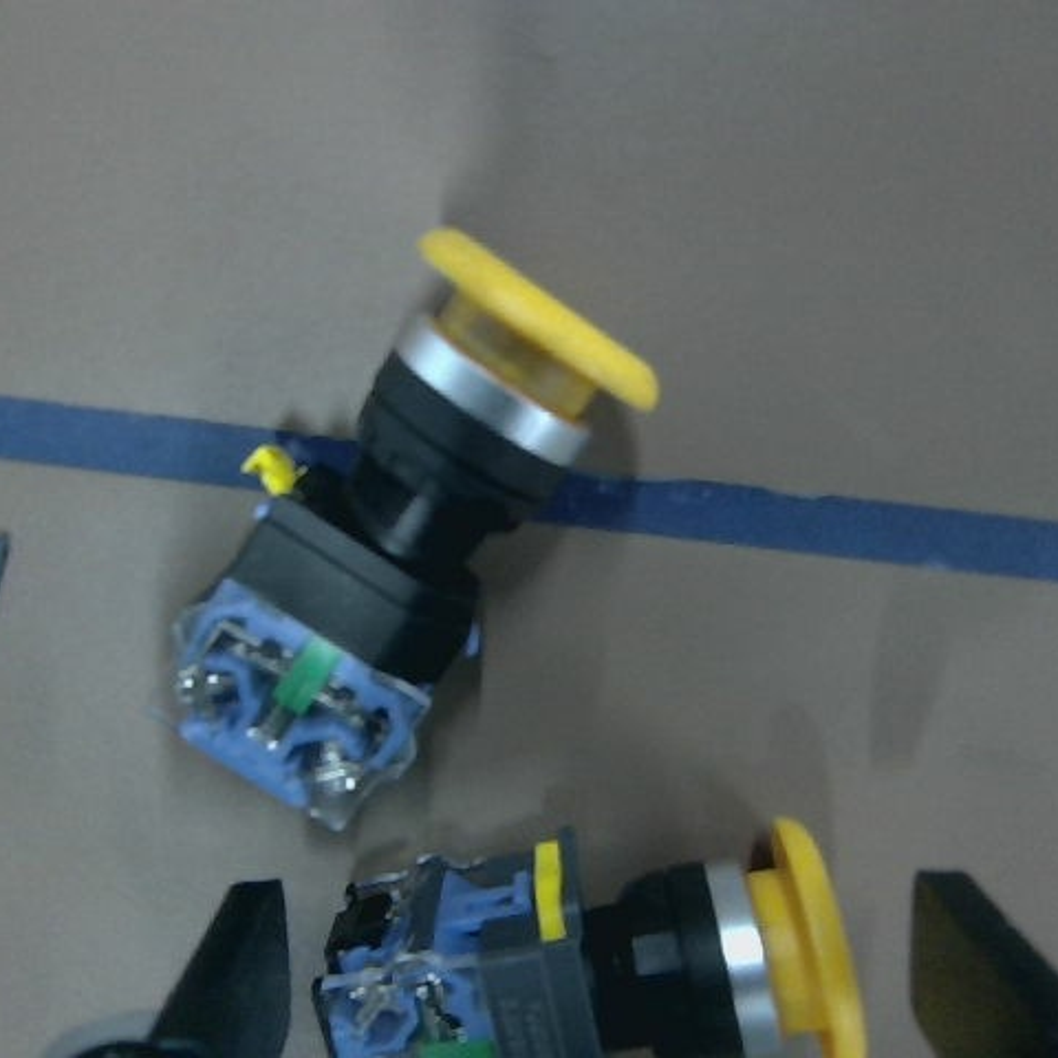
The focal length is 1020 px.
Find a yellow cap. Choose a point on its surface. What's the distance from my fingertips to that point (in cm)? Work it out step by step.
Where the fingertips would meet: at (589, 899), depth ≈ 16.0 cm
Yellow cap: at (501, 318), depth ≈ 12.7 cm
Forward = object depth − fingertip depth = 12.7 − 16.0 = -3.3 cm
Right of the fingertips ≈ -1.4 cm
Down from the fingertips ≈ -8.4 cm
Total distance = √(forward² + right² + down²) = √((-3.3)² + (-1.4)² + (-8.4)²) = 9.1 cm
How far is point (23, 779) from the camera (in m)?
0.173
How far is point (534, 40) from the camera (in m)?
0.154
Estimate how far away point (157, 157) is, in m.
0.155
